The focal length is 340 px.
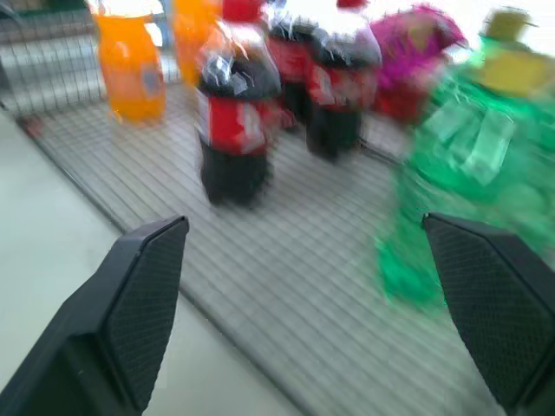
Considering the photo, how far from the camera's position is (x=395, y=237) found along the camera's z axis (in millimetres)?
223

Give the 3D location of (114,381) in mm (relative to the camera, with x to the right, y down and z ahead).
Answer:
(-29, 32, 62)

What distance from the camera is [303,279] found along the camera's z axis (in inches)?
9.89

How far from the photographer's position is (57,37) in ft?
1.475

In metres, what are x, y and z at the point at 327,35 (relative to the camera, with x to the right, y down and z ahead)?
(0.048, -0.154, 0.303)

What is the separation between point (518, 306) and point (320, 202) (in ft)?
0.840

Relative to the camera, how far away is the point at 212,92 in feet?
0.791

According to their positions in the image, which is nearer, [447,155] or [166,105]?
[447,155]

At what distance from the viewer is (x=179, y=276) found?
0.304 feet

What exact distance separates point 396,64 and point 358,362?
39.0cm

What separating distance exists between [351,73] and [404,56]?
0.186 metres

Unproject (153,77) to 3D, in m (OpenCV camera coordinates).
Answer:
(-0.138, -0.150, 0.392)

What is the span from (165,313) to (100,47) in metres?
0.365

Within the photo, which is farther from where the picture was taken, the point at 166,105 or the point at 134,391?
the point at 166,105

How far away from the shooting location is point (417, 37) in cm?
44.0

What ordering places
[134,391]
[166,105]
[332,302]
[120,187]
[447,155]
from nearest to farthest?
[134,391]
[447,155]
[332,302]
[120,187]
[166,105]

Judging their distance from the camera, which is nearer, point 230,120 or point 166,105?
point 230,120

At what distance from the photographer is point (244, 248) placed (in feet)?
0.883

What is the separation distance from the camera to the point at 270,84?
0.827ft

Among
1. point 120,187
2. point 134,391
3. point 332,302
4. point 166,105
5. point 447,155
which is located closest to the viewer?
point 134,391

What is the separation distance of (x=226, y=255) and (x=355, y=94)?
195 mm

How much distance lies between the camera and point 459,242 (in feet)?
0.277

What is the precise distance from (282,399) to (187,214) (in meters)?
0.165
